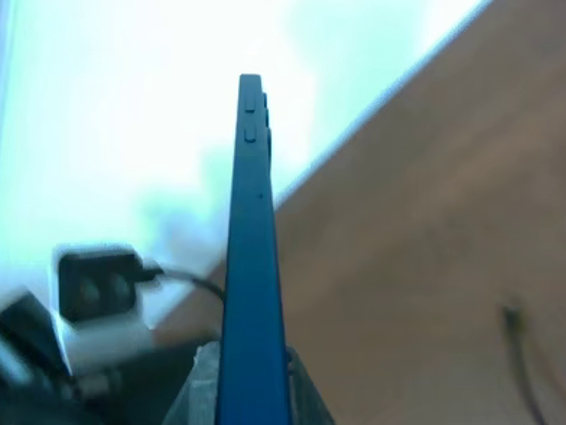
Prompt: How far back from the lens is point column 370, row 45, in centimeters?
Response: 43.5cm

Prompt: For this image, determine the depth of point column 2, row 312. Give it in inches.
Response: 11.9in

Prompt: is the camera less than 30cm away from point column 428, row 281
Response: nope

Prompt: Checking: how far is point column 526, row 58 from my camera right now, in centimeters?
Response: 38.7cm

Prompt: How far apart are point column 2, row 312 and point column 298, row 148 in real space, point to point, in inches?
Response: 14.1in

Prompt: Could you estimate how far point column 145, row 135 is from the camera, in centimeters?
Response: 47.1cm

